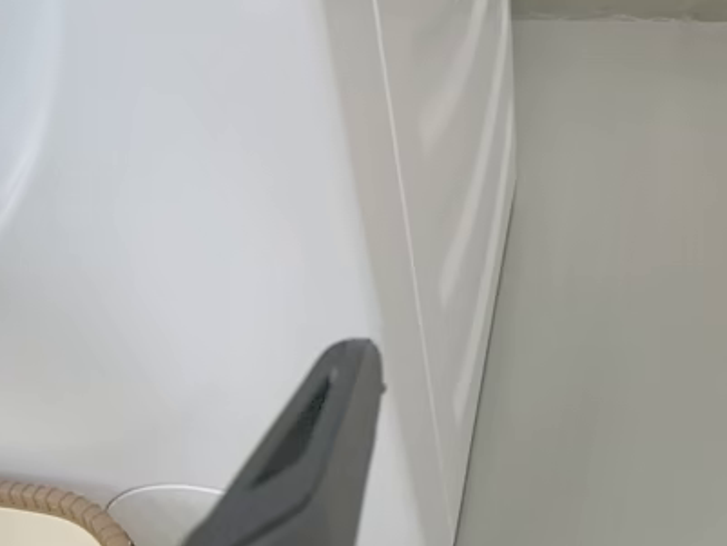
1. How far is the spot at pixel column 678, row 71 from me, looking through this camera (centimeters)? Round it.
Close to 97 cm.
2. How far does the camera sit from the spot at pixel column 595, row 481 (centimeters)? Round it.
It's roughly 57 cm from the lens.
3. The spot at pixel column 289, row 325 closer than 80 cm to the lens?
Yes.
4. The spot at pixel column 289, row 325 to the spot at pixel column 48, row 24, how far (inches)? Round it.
5 in
